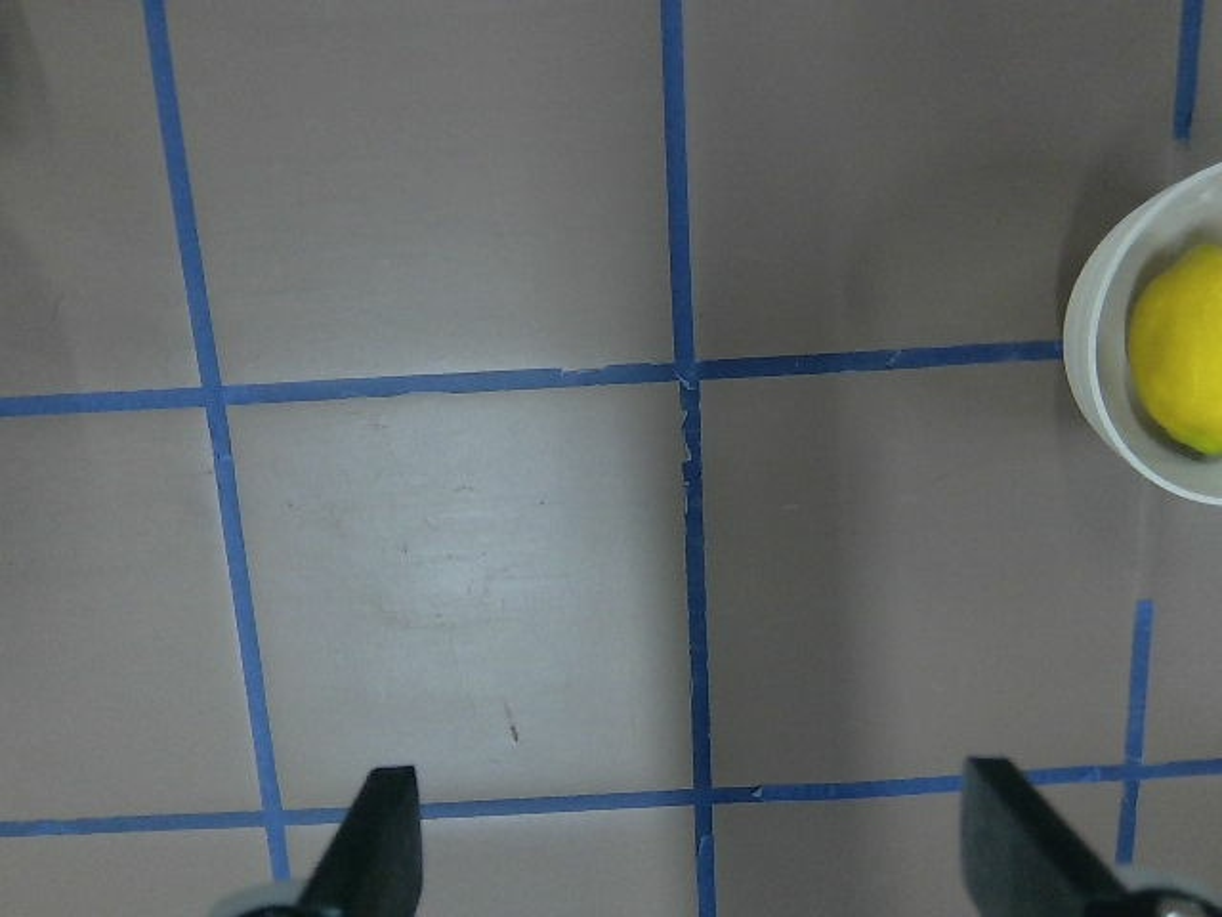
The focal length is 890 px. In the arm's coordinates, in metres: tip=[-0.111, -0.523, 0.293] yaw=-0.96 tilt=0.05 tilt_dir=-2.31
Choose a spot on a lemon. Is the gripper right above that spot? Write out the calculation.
Lemon: pixel (1177, 314)
Spot straight below the gripper: (636, 476)
Offset right in the picture ≈ 0.241 m
Offset up in the picture ≈ 0.078 m
Picture right, in the arm's axes = (cos(yaw), sin(yaw)) = (cos(-0.96), sin(-0.96)) = (0.574, -0.819)
Picture up, in the arm's axes = (-sin(yaw), cos(yaw)) = (0.819, 0.574)
Move = offset right * picture right + offset up * picture up = 0.241 * (0.574, -0.819) + 0.078 * (0.819, 0.574) = (0.202, -0.153) m
Target = tip + move = (-0.111, -0.523) + (0.202, -0.153) = (0.091, -0.676) m
Distance to move = sqrt(0.202^2 + (-0.153)^2) = 0.253 m
Lined up (within 0.02 m)? 0.253 >= 0.02, so no
